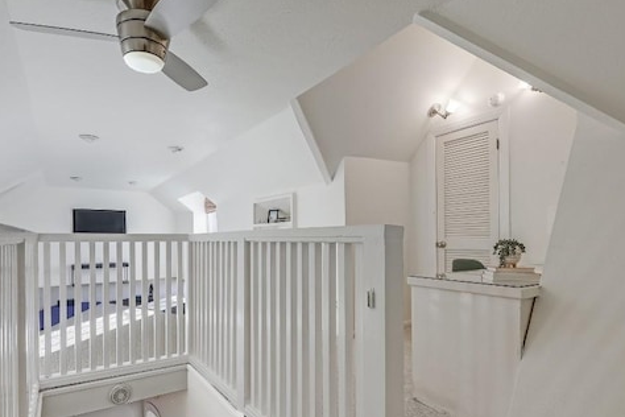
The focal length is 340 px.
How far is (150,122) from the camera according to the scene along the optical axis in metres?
3.37

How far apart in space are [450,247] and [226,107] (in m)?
2.83

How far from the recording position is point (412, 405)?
2.36 meters

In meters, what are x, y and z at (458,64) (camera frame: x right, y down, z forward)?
(1.43, -1.43, 3.78)

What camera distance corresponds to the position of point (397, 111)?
3758 millimetres

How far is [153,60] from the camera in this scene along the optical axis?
162 centimetres

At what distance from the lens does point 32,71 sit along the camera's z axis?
234 cm

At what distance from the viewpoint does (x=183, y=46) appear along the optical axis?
2.23 metres

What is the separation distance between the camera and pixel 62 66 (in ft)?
7.63

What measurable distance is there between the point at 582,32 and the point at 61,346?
126 inches

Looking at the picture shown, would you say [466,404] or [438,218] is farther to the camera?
[438,218]

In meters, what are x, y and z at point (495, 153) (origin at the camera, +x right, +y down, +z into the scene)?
(1.80, -0.53, 3.76)

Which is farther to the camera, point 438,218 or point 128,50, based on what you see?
point 438,218

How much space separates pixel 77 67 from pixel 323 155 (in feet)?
7.19

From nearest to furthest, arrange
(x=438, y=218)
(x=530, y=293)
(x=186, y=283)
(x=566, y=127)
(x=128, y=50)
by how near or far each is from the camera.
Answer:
(x=128, y=50), (x=530, y=293), (x=186, y=283), (x=566, y=127), (x=438, y=218)

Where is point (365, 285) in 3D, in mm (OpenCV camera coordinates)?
(158, 243, 1074)

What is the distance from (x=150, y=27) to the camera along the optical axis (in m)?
1.57

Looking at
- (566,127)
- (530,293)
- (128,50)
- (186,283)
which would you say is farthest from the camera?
(566,127)

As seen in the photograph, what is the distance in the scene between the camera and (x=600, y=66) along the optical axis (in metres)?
1.75

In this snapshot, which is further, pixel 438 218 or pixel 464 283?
pixel 438 218

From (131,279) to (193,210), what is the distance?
4.92 metres

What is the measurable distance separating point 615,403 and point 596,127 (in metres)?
1.31

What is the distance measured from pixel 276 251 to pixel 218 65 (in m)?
1.60
